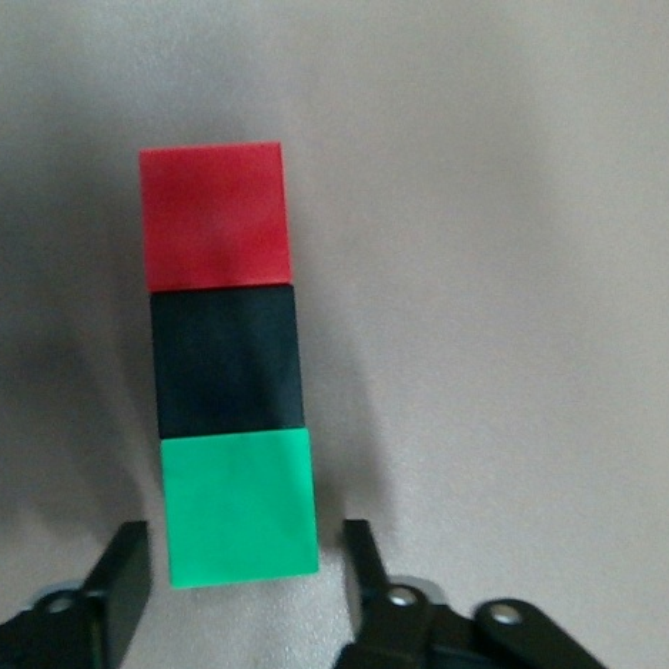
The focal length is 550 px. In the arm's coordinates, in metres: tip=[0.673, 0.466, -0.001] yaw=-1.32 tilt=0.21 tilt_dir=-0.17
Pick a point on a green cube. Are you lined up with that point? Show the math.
Green cube: pixel (238, 509)
Spot straight below the gripper: (245, 545)
Offset right in the image ≈ -0.002 m
Offset up in the image ≈ 0.019 m
Image right, in the arm's axes = (cos(yaw), sin(yaw)) = (cos(-1.32), sin(-1.32)) = (0.248, -0.969)
Image up, in the arm's axes = (-sin(yaw), cos(yaw)) = (0.969, 0.248)
Move = offset right · image right + offset up · image up = -0.002 · (0.248, -0.969) + 0.019 · (0.969, 0.248) = (0.018, 0.007) m
Goal = tip + move = (0.673, 0.466) + (0.018, 0.007) = (0.691, 0.473) m
Length of the move = √(0.018² + 0.007²) = 0.019 m
Lined up (within 0.02 m)? 0.019 < 0.02, so yes
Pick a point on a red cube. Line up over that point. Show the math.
Red cube: pixel (214, 213)
Spot straight below the gripper: (245, 545)
Offset right in the image ≈ -0.008 m
Offset up in the image ≈ 0.087 m
Image right, in the arm's axes = (cos(yaw), sin(yaw)) = (cos(-1.32), sin(-1.32)) = (0.248, -0.969)
Image up, in the arm's axes = (-sin(yaw), cos(yaw)) = (0.969, 0.248)
Move = offset right · image right + offset up · image up = -0.008 · (0.248, -0.969) + 0.087 · (0.969, 0.248) = (0.082, 0.029) m
Goal = tip + move = (0.673, 0.466) + (0.082, 0.029) = (0.755, 0.495) m
Length of the move = √(0.082² + 0.029²) = 0.087 m
Already lined up (within 0.02 m)? 0.087 ≥ 0.02, so no
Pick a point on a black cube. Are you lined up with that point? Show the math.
Black cube: pixel (227, 360)
Spot straight below the gripper: (245, 545)
Offset right in the image ≈ -0.005 m
Offset up in the image ≈ 0.053 m
Image right, in the arm's axes = (cos(yaw), sin(yaw)) = (cos(-1.32), sin(-1.32)) = (0.248, -0.969)
Image up, in the arm's axes = (-sin(yaw), cos(yaw)) = (0.969, 0.248)
Move = offset right · image right + offset up · image up = -0.005 · (0.248, -0.969) + 0.053 · (0.969, 0.248) = (0.050, 0.018) m
Goal = tip + move = (0.673, 0.466) + (0.050, 0.018) = (0.723, 0.484) m
Length of the move = √(0.050² + 0.018²) = 0.053 m
Lined up (within 0.02 m)? 0.053 ≥ 0.02, so no
